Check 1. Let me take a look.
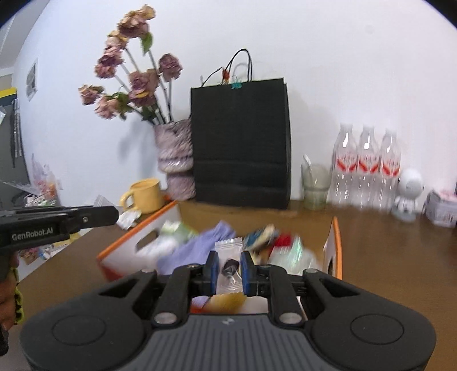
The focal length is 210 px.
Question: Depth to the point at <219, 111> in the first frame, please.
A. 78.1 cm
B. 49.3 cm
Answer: B.

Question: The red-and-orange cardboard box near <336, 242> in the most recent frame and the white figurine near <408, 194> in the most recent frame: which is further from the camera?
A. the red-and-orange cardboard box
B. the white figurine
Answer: B.

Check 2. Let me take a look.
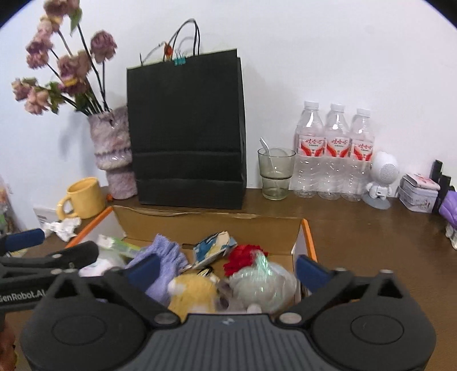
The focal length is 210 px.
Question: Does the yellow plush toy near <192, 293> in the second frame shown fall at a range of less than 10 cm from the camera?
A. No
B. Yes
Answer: A.

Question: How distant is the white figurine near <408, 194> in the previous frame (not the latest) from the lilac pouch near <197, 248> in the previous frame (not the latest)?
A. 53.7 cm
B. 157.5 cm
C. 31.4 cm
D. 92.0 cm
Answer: A.

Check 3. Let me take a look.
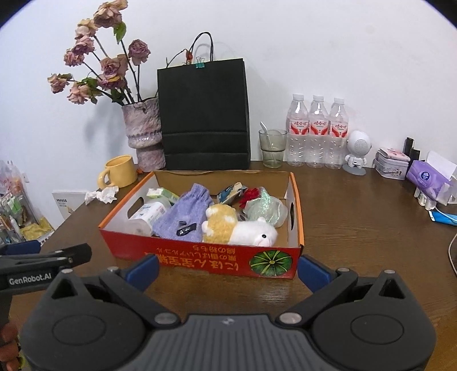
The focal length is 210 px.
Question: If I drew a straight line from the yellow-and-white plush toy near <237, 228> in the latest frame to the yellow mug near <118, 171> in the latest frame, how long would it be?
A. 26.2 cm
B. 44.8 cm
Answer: B.

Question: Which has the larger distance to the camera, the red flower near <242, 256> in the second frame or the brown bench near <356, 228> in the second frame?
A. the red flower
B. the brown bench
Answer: B.

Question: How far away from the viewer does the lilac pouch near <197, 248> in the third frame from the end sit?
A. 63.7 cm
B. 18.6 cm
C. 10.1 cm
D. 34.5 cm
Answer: D.

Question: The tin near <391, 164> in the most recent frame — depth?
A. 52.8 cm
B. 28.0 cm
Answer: A.

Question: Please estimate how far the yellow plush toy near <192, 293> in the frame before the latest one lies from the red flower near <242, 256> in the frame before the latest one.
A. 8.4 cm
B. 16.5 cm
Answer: A.

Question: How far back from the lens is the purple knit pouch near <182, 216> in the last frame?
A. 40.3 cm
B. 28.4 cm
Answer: A.

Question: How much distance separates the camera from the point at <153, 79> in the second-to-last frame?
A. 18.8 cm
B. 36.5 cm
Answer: B.

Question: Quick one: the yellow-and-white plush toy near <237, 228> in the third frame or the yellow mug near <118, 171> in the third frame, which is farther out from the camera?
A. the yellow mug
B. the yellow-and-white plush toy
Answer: A.

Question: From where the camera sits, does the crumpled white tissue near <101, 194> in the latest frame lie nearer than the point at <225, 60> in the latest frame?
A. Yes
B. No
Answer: B.

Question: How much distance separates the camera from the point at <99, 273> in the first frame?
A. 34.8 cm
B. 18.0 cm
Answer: A.

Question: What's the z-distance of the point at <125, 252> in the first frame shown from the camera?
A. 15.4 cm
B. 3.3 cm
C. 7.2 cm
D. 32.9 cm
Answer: D.

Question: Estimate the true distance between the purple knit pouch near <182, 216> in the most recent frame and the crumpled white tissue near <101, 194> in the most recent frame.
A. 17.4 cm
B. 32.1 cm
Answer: B.

